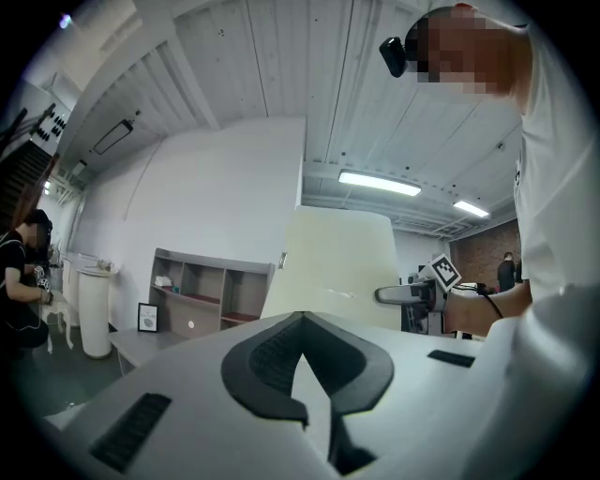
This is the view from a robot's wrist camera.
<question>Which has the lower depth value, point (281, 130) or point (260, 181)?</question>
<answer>point (260, 181)</answer>
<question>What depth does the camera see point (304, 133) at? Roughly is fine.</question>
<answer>124 centimetres</answer>
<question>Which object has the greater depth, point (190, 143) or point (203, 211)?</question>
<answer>point (190, 143)</answer>
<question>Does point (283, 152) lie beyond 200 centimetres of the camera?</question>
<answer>no</answer>
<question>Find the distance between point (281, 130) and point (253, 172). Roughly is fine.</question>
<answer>60 centimetres</answer>
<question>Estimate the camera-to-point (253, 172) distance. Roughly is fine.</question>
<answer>107 centimetres</answer>
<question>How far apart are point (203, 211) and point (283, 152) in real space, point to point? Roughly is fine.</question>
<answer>83 centimetres</answer>
